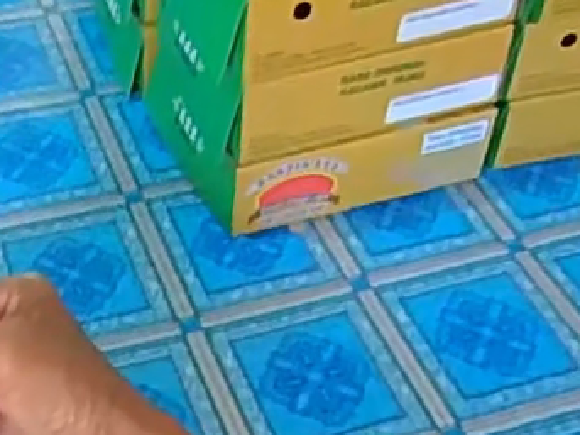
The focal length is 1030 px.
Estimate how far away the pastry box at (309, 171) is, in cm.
60.6
